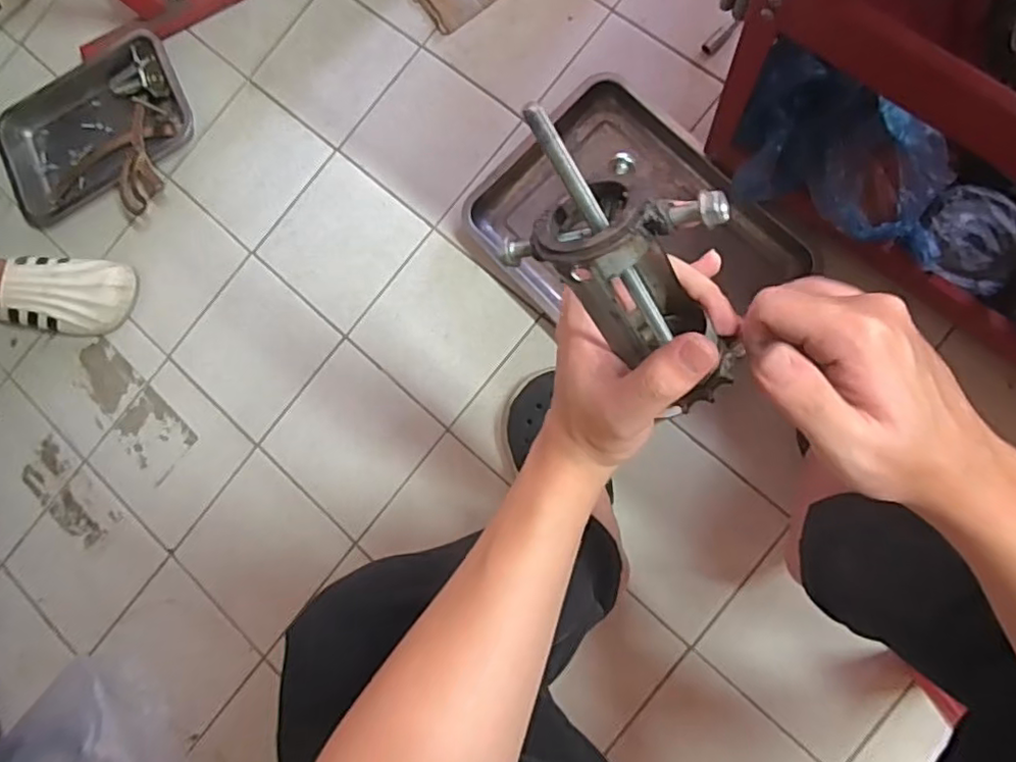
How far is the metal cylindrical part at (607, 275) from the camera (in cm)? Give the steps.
Endpoints: (506, 239), (739, 349)
True size ≈ 10.8 cm
Size in pixels = √((739 − 506)² + (349 − 239)²) = 258 px
Focal length ≈ 630 px
Depth = focal length × true size ÷ size in pixels = 630 × 10.8 ÷ 258 = 26.4 cm
